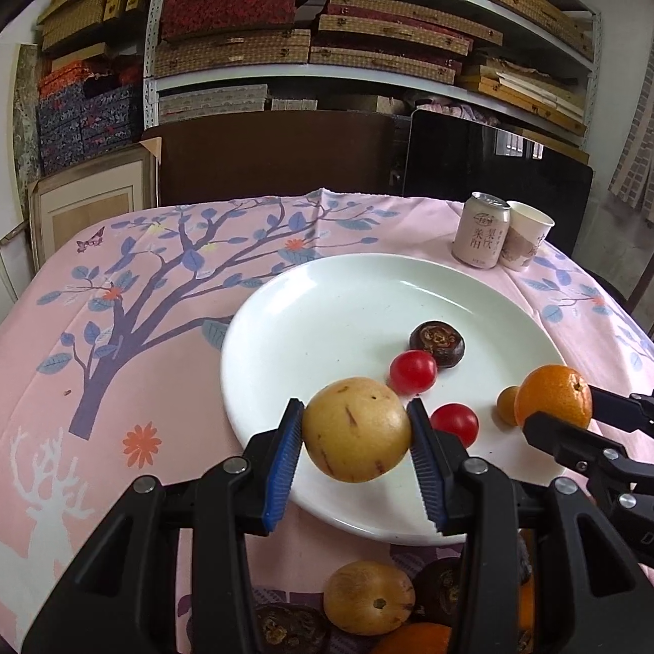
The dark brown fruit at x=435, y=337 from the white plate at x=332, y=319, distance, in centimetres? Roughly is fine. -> 9 cm
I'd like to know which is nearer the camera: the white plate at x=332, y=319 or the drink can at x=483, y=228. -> The white plate
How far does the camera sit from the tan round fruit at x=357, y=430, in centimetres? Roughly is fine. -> 10 cm
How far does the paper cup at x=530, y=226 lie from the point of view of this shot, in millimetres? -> 337 mm
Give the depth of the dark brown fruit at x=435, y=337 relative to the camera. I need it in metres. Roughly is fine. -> 0.22 m
